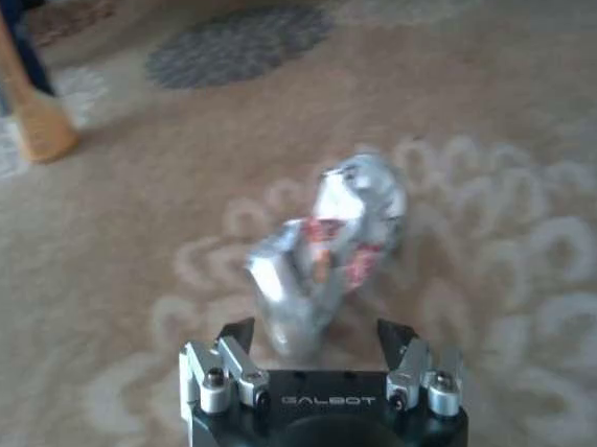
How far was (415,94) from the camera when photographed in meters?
0.404

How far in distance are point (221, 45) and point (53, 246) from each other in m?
0.419

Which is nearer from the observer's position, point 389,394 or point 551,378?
point 389,394

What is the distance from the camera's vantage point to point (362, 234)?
209mm

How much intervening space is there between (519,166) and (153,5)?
997 millimetres

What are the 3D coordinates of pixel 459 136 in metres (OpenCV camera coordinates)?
(0.161, -0.065, 0.336)

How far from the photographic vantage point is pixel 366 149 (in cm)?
34.7

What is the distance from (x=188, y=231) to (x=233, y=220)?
0.041 metres

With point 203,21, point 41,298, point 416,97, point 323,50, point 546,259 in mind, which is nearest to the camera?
point 546,259

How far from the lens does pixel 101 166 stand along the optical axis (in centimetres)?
41.0

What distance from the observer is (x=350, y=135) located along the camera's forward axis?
369 mm

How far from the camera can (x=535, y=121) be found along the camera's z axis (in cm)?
33.4

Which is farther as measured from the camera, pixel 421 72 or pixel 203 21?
pixel 203 21

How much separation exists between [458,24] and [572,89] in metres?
0.211

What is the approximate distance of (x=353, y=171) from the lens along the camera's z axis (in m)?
0.227

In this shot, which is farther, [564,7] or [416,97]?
[564,7]

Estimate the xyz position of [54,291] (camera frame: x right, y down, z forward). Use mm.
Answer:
(-204, 43, 286)

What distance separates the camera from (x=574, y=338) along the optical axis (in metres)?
0.194

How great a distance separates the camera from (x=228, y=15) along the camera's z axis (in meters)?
0.769

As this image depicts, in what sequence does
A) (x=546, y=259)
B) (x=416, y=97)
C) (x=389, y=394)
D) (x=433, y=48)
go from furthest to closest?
1. (x=433, y=48)
2. (x=416, y=97)
3. (x=546, y=259)
4. (x=389, y=394)

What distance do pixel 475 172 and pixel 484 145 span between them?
38mm

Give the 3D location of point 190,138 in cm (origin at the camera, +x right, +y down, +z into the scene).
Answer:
(-13.2, -7.9, 42.0)

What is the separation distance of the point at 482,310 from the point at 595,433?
6.7 cm
